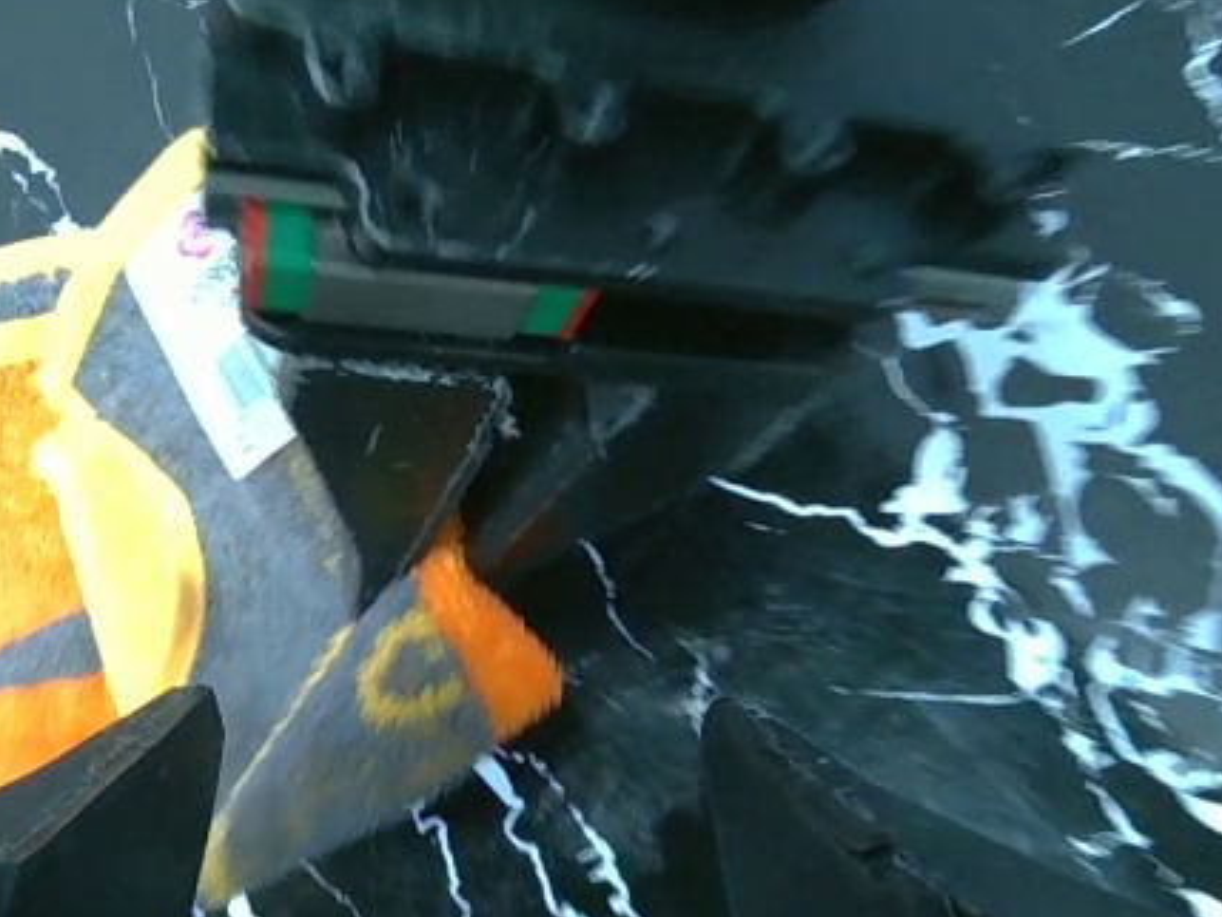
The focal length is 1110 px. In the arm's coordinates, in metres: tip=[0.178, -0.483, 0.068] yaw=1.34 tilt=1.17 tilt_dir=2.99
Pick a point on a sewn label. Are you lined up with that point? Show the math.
Sewn label: at (180, 269)
Going straight down, the gripper lands at: (520, 786)
Offset right in the image ≈ -0.052 m
Offset up in the image ≈ 0.083 m
Image right, in the arm's axes = (cos(yaw), sin(yaw)) = (cos(1.34), sin(1.34)) = (0.229, 0.973)
Image up, in the arm's axes = (-sin(yaw), cos(yaw)) = (-0.973, 0.229)
Move = offset right * image right + offset up * image up = -0.052 * (0.229, 0.973) + 0.083 * (-0.973, 0.229) = (-0.093, -0.032) m
New position = tip + move = (0.178, -0.483) + (-0.093, -0.032) = (0.085, -0.515) m
Distance to move = sqrt((-0.093)^2 + (-0.032)^2) = 0.098 m
Lined up (within 0.02 m)? 0.098 >= 0.02, so no
